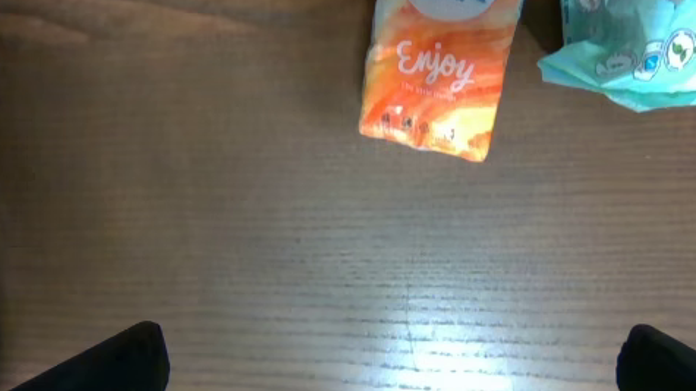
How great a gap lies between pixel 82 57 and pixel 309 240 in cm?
13.3

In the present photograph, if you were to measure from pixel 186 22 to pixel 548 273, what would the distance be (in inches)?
7.83

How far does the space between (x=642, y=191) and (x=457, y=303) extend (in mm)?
97

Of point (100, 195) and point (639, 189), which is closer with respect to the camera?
point (639, 189)

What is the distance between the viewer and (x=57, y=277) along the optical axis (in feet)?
0.815

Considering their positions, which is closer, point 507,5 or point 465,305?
point 507,5

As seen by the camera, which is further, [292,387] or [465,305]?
[292,387]

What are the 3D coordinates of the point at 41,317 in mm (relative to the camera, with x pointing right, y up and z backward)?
(-153, -61, -254)

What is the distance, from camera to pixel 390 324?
228mm

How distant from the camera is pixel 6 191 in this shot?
244mm

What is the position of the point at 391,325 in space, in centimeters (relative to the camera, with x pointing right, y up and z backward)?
(2.2, -6.2, -22.8)

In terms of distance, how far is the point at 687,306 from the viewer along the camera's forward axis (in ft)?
0.675

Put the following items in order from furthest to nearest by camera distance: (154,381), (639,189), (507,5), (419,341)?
(419,341)
(639,189)
(507,5)
(154,381)

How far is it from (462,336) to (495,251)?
4.4 centimetres

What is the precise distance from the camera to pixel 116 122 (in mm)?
229

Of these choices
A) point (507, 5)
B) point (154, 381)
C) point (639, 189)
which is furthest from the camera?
point (639, 189)

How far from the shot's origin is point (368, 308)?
0.228 metres

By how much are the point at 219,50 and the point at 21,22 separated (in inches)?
3.67

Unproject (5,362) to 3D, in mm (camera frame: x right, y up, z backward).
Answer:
(-175, -86, -262)

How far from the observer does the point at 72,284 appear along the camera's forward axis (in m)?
0.248

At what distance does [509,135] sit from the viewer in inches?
8.04

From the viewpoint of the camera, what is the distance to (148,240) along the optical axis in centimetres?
23.8

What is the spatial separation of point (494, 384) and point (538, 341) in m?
0.030
